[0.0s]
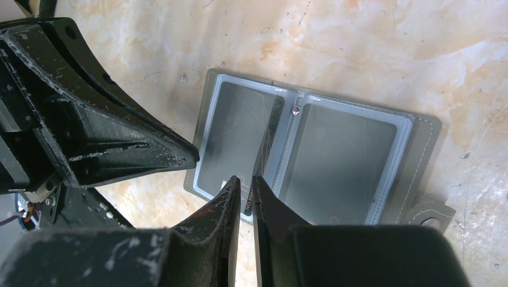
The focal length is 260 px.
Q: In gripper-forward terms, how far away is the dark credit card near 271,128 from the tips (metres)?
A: About 0.040m.
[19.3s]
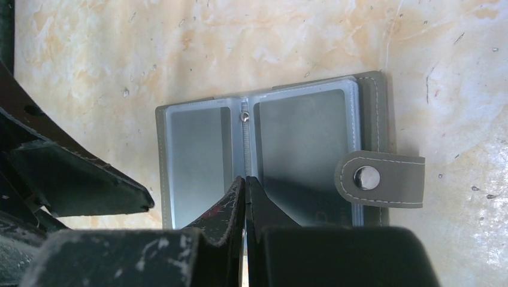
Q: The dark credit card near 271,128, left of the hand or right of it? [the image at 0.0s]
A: Right.
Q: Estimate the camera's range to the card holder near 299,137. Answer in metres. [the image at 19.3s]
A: About 0.137m from the camera.
